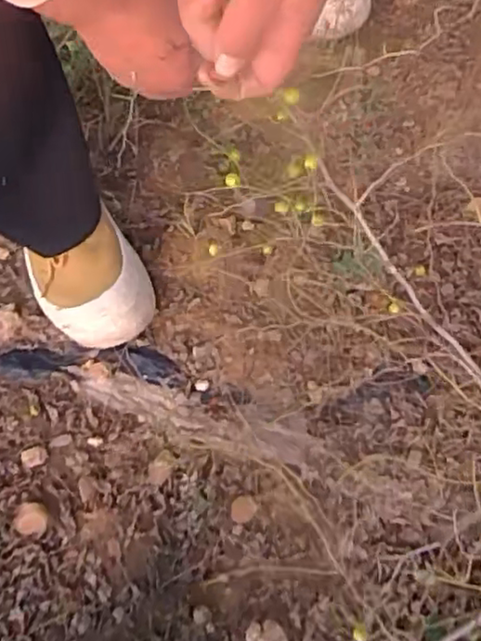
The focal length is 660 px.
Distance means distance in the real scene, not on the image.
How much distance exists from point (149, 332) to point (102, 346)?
4.9 cm

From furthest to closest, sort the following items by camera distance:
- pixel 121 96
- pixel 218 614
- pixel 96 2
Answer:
pixel 121 96, pixel 218 614, pixel 96 2

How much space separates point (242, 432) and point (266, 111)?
386mm

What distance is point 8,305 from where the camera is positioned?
0.70m

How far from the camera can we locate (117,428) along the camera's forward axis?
0.65 metres

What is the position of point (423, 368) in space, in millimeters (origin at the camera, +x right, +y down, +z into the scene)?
(176, 45, 636)

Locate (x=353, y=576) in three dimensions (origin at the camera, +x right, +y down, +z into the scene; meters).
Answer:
(0.096, 0.216, 0.576)

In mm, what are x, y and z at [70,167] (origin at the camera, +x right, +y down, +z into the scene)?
(-168, -151, 638)

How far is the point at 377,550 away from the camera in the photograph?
0.58 metres

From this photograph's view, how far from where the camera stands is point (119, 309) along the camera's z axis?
0.65 m

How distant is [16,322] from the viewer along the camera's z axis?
0.70m

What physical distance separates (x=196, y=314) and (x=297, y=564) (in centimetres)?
25.5

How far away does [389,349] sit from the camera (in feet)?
2.11

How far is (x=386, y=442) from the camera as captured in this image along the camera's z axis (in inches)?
23.82

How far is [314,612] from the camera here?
0.57 meters

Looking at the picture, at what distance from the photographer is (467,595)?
0.56 meters

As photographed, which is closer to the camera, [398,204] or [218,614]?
[218,614]

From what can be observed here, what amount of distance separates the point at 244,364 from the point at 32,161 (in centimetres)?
28.4

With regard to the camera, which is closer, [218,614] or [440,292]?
[218,614]

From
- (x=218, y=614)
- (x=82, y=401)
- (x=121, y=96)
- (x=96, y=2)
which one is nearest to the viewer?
(x=96, y=2)

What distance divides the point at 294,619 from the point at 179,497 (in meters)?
0.14

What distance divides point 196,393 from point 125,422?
0.07m

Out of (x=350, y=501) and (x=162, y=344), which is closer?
(x=350, y=501)
